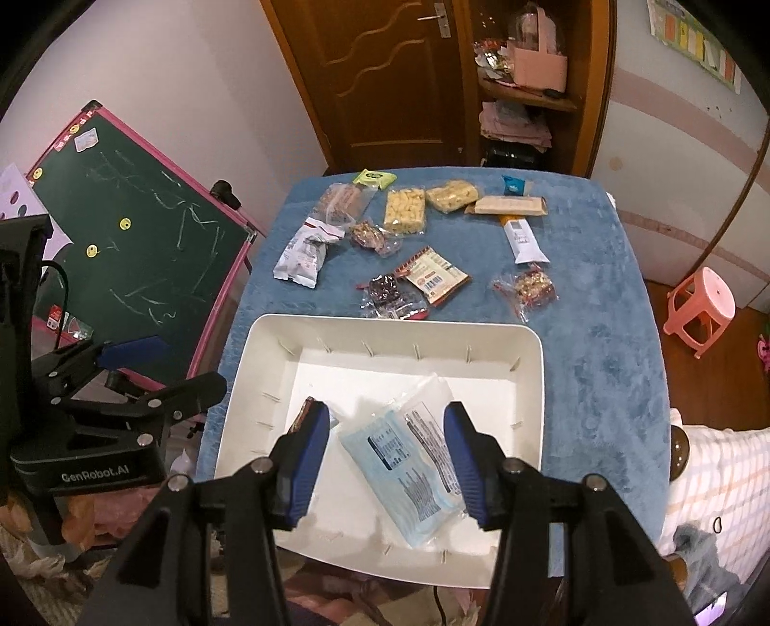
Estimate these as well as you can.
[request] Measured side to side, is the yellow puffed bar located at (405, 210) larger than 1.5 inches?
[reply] yes
